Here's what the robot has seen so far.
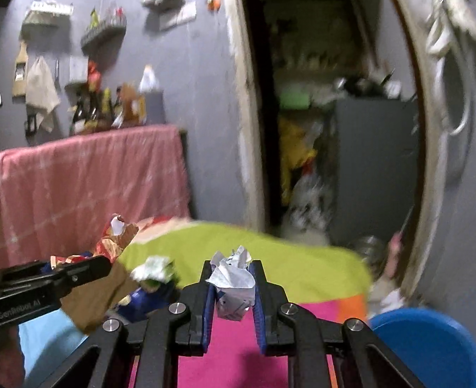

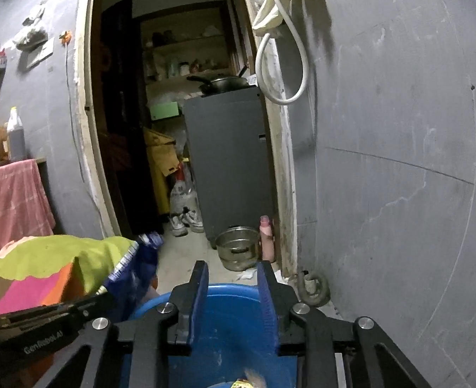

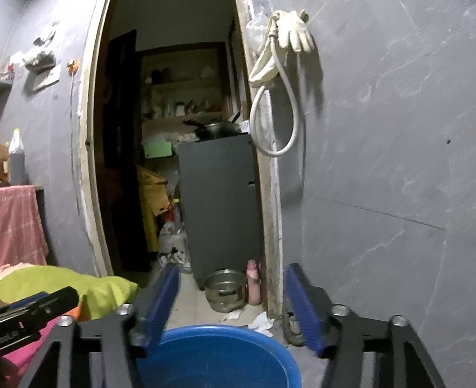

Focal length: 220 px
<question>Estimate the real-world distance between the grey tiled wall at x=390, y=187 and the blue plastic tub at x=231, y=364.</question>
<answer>Roughly 46.6 centimeters in a straight line.</answer>
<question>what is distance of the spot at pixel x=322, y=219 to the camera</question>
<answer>That's 67.5 centimeters.</answer>
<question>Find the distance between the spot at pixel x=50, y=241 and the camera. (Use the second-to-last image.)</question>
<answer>Depth: 33.6 centimeters.</answer>
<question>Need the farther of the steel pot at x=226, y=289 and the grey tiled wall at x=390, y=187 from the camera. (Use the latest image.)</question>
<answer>The steel pot.</answer>
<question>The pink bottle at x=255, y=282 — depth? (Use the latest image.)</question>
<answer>99.9 centimeters, roughly.</answer>
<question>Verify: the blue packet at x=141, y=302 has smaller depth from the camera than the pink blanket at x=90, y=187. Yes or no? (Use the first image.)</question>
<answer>yes</answer>
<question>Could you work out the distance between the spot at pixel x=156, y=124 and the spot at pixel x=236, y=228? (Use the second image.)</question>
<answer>About 124.4 centimeters, straight-line.</answer>
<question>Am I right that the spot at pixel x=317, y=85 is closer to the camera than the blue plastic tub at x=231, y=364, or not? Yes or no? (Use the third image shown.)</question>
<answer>no</answer>
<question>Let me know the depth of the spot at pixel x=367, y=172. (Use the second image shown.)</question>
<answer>Roughly 47.3 centimeters.</answer>
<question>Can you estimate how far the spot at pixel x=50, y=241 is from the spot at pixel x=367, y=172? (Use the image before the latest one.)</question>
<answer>75.9 centimeters or so.</answer>
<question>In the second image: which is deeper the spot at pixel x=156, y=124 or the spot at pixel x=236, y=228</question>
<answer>The spot at pixel x=156, y=124 is the more distant one.</answer>
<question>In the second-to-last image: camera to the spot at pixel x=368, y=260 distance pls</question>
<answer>49.1 centimeters.</answer>
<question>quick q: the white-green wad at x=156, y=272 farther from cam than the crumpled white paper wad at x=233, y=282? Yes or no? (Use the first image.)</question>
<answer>yes</answer>
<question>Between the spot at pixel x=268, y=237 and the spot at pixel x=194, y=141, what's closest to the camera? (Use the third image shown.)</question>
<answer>The spot at pixel x=268, y=237.</answer>
